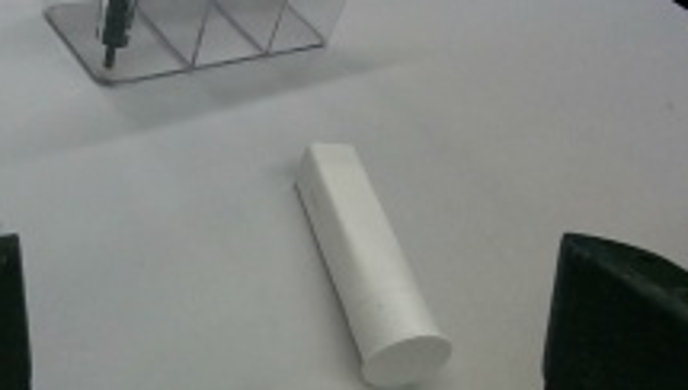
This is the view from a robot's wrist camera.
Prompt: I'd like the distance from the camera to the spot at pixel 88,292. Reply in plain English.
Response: Approximately 19.6 cm.

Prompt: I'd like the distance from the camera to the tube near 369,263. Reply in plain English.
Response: Approximately 21.7 cm.

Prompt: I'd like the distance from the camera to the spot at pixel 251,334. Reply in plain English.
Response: Approximately 20.8 cm.

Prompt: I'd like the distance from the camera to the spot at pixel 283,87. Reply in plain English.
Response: Approximately 31.0 cm.

